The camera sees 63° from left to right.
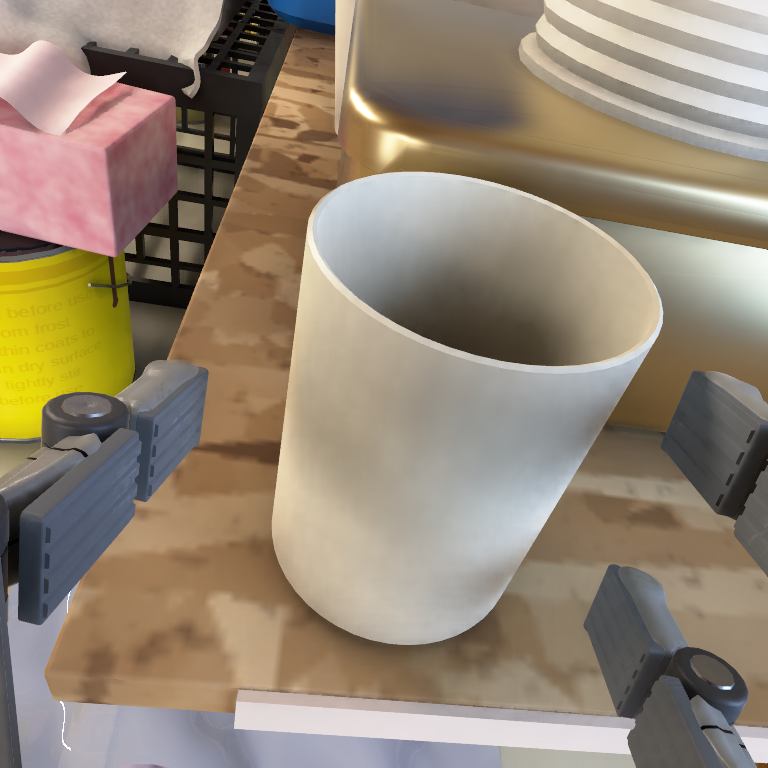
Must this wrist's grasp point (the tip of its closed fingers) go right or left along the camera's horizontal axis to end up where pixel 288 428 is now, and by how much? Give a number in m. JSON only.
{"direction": "left", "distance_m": 0.033}

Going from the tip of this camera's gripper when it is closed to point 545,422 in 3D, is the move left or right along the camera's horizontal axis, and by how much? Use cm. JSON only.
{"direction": "right", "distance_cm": 2.3}

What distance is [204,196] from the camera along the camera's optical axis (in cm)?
67.9

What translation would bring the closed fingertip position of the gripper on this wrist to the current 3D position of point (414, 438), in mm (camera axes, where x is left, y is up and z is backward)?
(2, 10, 20)

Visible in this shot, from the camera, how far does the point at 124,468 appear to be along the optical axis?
11.1 centimetres

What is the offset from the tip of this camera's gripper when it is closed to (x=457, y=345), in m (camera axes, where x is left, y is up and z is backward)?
(-0.016, 0.033, -0.059)

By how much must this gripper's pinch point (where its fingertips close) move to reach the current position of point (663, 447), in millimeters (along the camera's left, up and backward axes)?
(-57, 6, -1)

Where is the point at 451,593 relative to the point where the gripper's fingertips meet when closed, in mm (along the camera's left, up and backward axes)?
(-9, -33, -17)

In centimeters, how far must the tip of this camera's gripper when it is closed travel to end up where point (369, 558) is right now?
2.6

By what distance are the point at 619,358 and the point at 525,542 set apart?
6.3 cm

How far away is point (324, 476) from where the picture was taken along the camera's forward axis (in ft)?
0.485

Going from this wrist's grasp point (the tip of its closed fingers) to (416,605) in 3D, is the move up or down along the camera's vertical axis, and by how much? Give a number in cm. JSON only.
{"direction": "down", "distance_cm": 3.7}

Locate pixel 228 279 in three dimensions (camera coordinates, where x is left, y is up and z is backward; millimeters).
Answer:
(75, 51, -305)

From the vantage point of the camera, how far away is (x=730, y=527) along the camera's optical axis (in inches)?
9.68

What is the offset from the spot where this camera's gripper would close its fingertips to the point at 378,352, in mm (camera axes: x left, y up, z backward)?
(9, 27, 28)

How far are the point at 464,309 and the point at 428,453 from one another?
7.9cm

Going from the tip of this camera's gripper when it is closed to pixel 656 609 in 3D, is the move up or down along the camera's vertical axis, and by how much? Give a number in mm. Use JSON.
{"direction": "down", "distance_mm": 31}

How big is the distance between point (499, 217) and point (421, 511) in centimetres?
8.5

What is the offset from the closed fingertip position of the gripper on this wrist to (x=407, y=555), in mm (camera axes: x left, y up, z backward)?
(3, -20, -5)

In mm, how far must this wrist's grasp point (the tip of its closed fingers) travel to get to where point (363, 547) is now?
24
